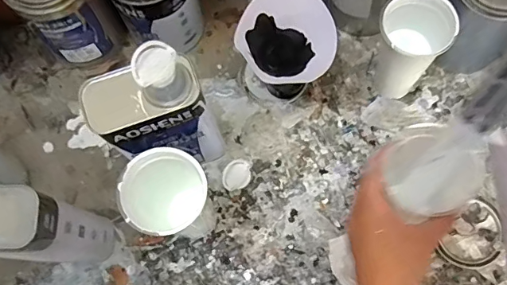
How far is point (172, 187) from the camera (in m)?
0.474
